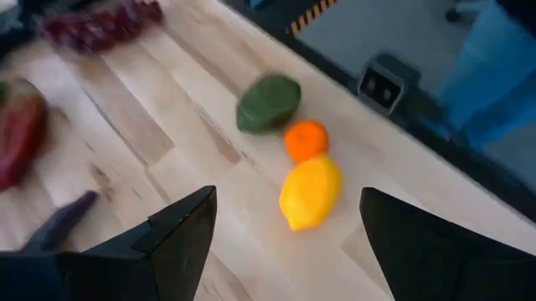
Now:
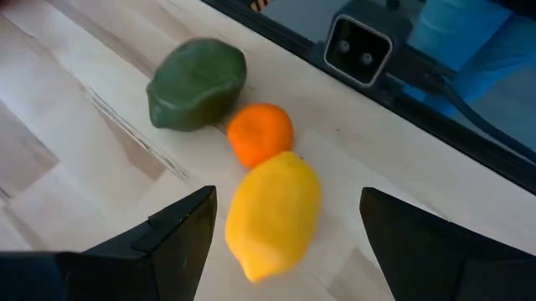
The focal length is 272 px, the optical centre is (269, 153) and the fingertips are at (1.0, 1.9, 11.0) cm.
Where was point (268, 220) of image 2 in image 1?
[306, 196]
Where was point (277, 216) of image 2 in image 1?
[312, 195]
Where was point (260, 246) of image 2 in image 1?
[300, 211]
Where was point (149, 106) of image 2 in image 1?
[238, 117]
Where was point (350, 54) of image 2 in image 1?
[375, 91]
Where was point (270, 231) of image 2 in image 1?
[306, 203]
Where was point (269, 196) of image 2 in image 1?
[309, 181]
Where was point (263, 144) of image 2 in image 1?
[308, 148]
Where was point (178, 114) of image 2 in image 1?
[255, 123]
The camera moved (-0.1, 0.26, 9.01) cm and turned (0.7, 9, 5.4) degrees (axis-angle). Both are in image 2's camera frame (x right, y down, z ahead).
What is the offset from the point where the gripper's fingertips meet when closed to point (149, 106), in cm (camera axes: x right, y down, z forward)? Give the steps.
Same point in image 1: (238, 117)
Lens distortion: small
With the camera's turn undone = (238, 117) rotated by (-0.7, -9, -5.4) degrees = (190, 125)
Shift in x = 190 - 149 = 41 px
Pixels from centre = 190 - 269 = -79 px
Depth = (focal length * move right - pixels from centre * move ahead) / shift = (272 * (-0.1) - (-79) * 9.01) / 41 = (-27.2 - (-711.79)) / 41 = 684.59 / 41 = 16.7 cm
Right of the camera = (x - centre x) * depth / focal length = (149 - 269) * 16.7 / 272 = -7.4 cm
Down from the camera = (y - centre y) * depth / focal length = (106 - 153) * 16.7 / 272 = -2.9 cm
From the fingertips = (right, down, depth) - fingertips = (-7.4, -2.9, 16.7) - (1.0, 1.9, 11.0) = (-8.4, -4.8, 5.7) cm
Is that point where the fingertips would close? no
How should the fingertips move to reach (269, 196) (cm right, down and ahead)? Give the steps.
Same point in image 1: (309, 181)
Lens distortion: small
With the camera's turn undone = (309, 181) rotated by (-0.7, -9, -5.4) degrees = (269, 182)
Shift in y = 182 - 196 = -14 px
Pixels from centre = 182 - 153 = 29 px
Depth = (focal length * move down - pixels from centre * move ahead) / shift = (272 * 0.26 - 29 * 9.01) / (-14) = (70.72 - 261.29) / (-14) = -190.57 / (-14) = 13.6 cm
Right of the camera = (x - centre x) * depth / focal length = (269 - 269) * 13.6 / 272 = 0.0 cm
Down from the camera = (y - centre y) * depth / focal length = (196 - 153) * 13.6 / 272 = 2.1 cm
From the fingertips = (right, down, depth) - fingertips = (0.0, 2.1, 13.6) - (1.0, 1.9, 11.0) = (-1.0, 0.2, 2.6) cm
Is that point where the fingertips would close? no
